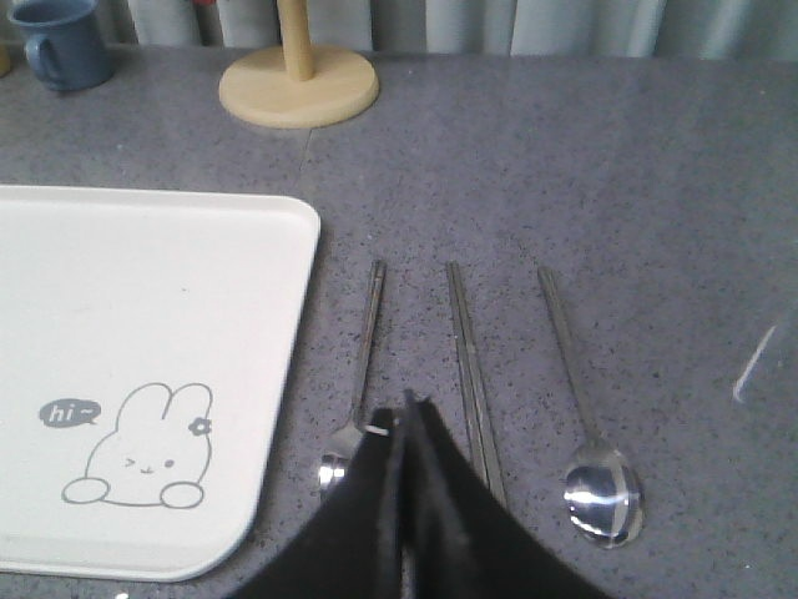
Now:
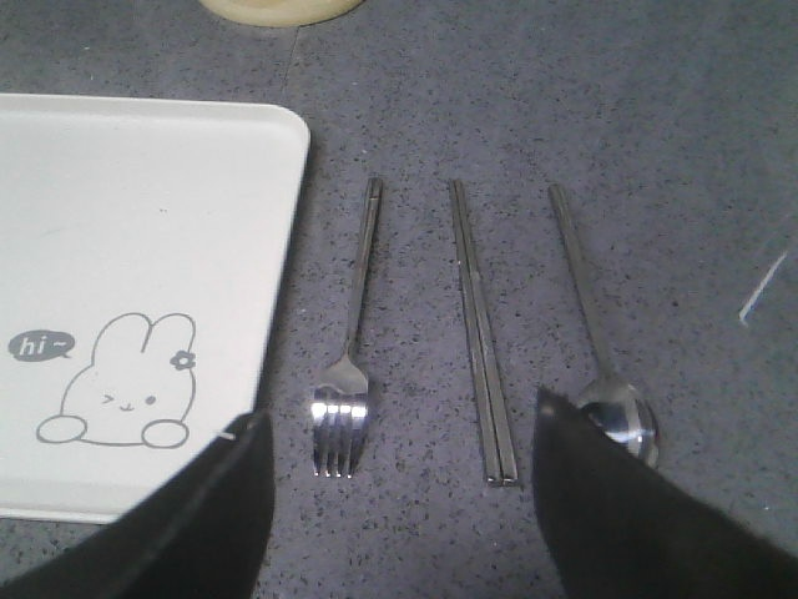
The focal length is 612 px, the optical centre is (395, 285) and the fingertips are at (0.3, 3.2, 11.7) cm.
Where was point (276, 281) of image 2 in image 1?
[287, 354]
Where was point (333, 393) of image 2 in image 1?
[339, 457]
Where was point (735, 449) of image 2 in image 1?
[715, 511]
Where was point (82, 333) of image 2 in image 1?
[108, 402]
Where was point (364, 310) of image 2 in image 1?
[369, 380]
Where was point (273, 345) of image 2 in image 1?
[284, 412]
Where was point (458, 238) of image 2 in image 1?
[455, 315]
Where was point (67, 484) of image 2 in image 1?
[90, 543]
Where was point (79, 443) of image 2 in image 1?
[102, 504]
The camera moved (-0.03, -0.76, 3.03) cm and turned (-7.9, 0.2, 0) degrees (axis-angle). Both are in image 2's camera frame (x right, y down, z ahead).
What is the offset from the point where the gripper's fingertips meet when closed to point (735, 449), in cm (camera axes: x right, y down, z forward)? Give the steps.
Match in image 1: (715, 511)
Lens distortion: small
Corrected for the turn = (715, 511) rotated by (7.9, -0.2, 0) degrees = (700, 419)
Parallax in x = 700 - 735 = -35 px
Pixels from centre = 700 - 395 = 305 px
Depth = (focal length * move right - pixels from centre * move ahead) / parallax = (612 * (-0.03) - 305 * 3.03) / (-35) = (-18.36 - 924.15) / (-35) = -942.51 / (-35) = 26.9 cm
Right of the camera ~ 14.8 cm
Down from the camera ~ 7.1 cm
Offset = (right, down, depth) - fingertips = (14.8, 7.1, 26.9) - (0.3, 3.2, 11.7) = (14.5, 3.9, 15.2) cm
Between the fingers? no
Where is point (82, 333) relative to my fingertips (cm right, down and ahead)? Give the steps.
Match in image 1: (108, 402)
Lens distortion: small
Corrected for the turn = (108, 402) rotated by (7.9, -0.2, 0) degrees = (110, 316)
Parallax in x = 110 - 82 = 28 px
Pixels from centre = 110 - 395 = -285 px
Depth = (focal length * move right - pixels from centre * move ahead) / parallax = (612 * (-0.03) - (-285) * 3.03) / 28 = (-18.36 - (-863.55)) / 28 = 845.19 / 28 = 30.2 cm
Right of the camera ~ -15.2 cm
Down from the camera ~ 2.4 cm
Offset = (right, down, depth) - fingertips = (-15.2, 2.4, 30.2) - (0.3, 3.2, 11.7) = (-15.5, -0.8, 18.5) cm
Between the fingers? no
